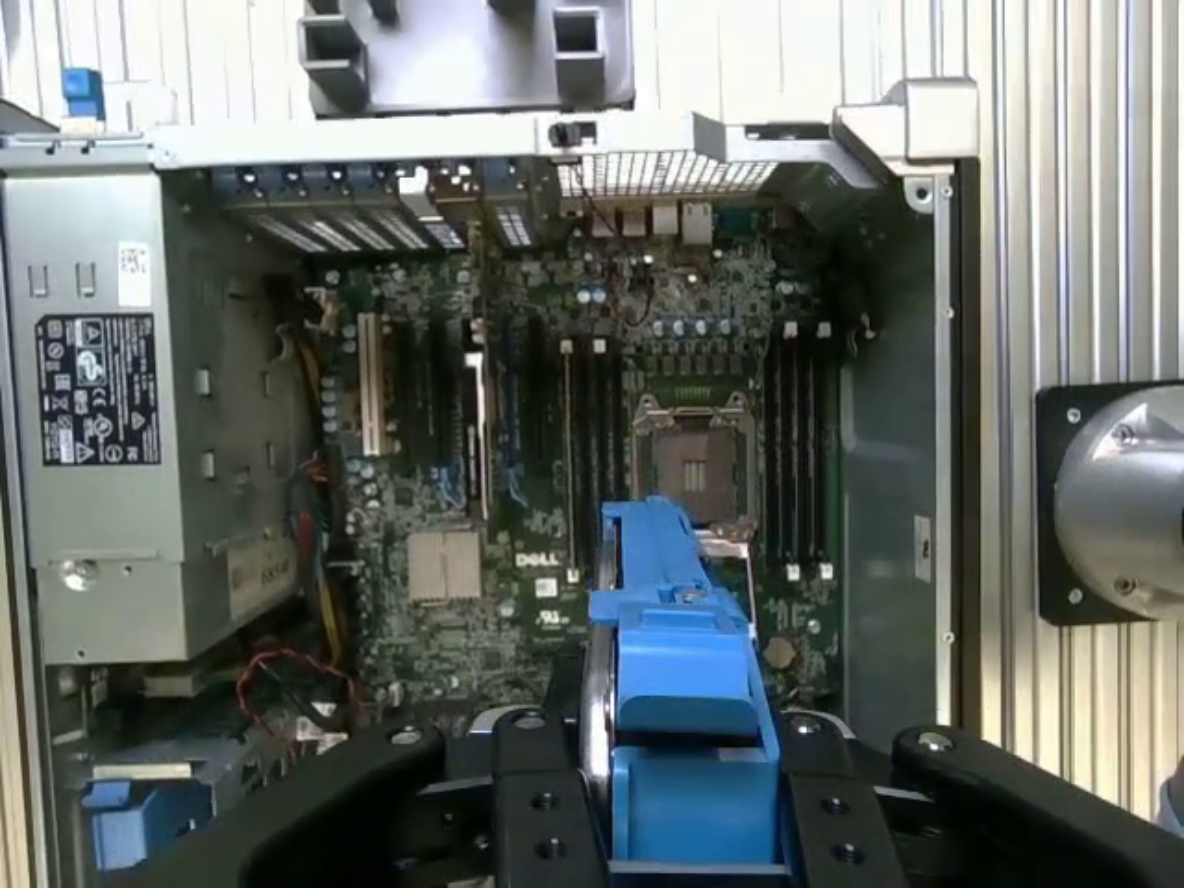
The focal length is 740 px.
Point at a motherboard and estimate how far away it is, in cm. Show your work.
Location: (705, 341)
Opposite edges: (573, 238), (579, 639)
Apparent span = sqrt((579 - 573)^2 + (639 - 238)^2) = 401 px
Actual span: about 25.3 cm
Distance from the camera = focal length * actual span / apparent span = 740 * 25.3 / 401 = 46.7 cm
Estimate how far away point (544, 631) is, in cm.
46.8
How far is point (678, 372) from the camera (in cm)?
45.7
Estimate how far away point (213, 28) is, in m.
0.456
